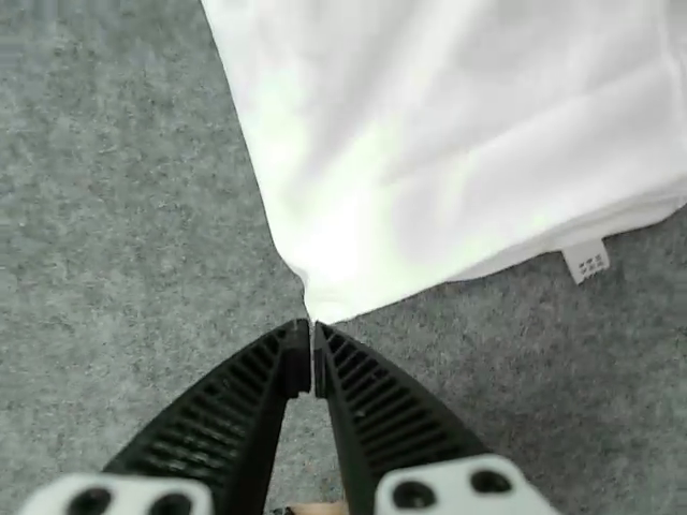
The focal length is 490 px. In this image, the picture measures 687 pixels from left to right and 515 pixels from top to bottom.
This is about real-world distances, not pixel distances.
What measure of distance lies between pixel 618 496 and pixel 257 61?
0.857 feet

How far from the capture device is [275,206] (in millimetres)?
196

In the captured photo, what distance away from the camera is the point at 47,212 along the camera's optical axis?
203 millimetres

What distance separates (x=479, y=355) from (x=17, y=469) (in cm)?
22.6

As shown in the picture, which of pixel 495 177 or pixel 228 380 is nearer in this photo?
pixel 228 380

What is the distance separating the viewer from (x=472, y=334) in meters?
0.22

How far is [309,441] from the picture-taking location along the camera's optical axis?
23.2cm

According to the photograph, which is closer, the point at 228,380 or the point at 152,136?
the point at 228,380

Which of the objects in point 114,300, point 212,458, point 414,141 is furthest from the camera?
point 114,300

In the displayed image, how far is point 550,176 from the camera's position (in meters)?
0.18

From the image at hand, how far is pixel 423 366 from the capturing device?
222 millimetres

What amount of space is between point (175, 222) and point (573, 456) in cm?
21.4

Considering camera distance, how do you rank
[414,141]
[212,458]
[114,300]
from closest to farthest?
[212,458] < [414,141] < [114,300]

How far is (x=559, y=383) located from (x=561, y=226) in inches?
3.19

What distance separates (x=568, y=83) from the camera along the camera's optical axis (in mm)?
181

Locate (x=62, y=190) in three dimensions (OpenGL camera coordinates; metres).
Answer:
(-0.110, 0.026, -0.200)

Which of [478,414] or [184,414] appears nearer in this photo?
[184,414]

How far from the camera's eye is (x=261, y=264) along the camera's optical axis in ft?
0.68

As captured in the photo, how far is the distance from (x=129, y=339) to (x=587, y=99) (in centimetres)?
21.1

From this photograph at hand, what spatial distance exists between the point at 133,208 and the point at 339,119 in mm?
92

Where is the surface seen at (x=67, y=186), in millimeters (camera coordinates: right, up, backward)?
(-108, 27, -200)

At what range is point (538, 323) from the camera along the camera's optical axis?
21.7 cm

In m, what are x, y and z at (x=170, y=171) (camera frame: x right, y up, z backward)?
(-0.065, 0.033, -0.198)
